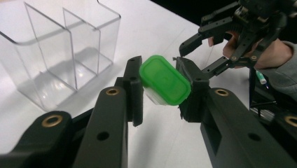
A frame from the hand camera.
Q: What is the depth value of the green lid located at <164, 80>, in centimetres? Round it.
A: Roughly 8 centimetres from the viewpoint.
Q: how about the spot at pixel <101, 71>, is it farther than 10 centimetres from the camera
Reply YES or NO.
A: YES
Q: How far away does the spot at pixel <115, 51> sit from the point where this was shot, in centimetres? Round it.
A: Looks like 29 centimetres.
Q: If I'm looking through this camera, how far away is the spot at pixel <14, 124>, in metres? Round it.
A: Its depth is about 0.16 metres.
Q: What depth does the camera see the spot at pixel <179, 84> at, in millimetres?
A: I'd estimate 82 millimetres.
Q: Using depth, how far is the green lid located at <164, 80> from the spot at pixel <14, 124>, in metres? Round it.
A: Roughly 0.18 metres.
